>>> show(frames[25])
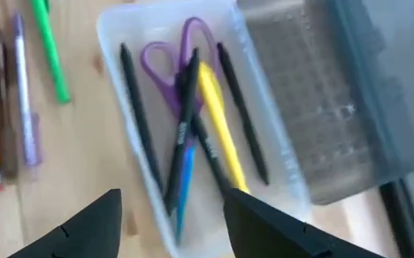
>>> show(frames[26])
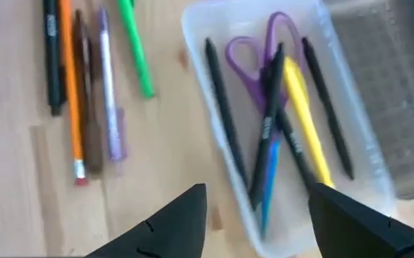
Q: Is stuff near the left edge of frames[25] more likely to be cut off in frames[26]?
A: No.
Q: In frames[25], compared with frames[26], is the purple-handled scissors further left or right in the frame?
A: Left.
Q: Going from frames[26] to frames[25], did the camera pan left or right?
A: Right.
